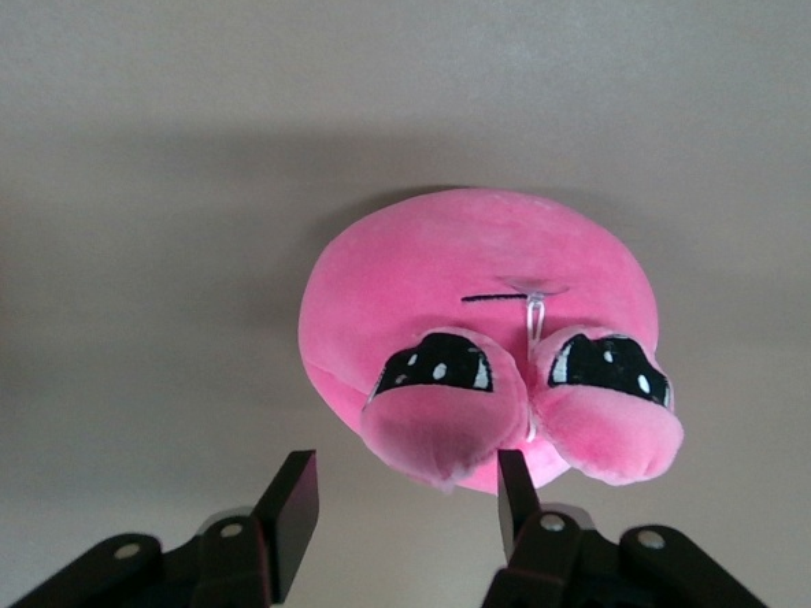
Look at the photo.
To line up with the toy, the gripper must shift right.
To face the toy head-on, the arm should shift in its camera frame up.
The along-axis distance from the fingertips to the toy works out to 5 centimetres.
